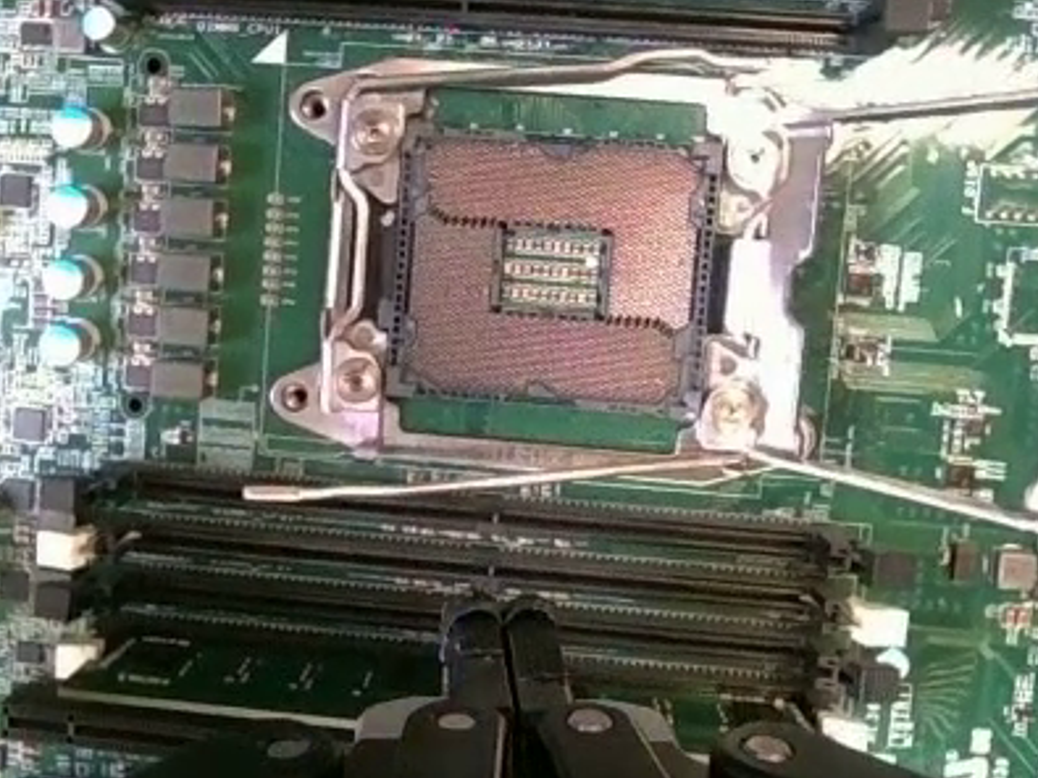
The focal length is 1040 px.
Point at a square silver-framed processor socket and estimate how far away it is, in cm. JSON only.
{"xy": [547, 272], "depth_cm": 19.7}
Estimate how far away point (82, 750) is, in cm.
21.3
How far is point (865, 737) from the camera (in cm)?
19.7
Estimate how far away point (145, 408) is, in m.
0.207
